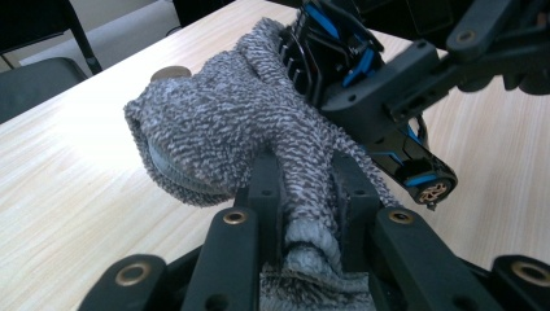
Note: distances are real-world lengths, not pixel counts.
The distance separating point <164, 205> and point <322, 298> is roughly 7.2 inches.
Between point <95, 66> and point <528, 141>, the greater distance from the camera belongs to point <95, 66>.
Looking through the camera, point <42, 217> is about 8.9 inches away.
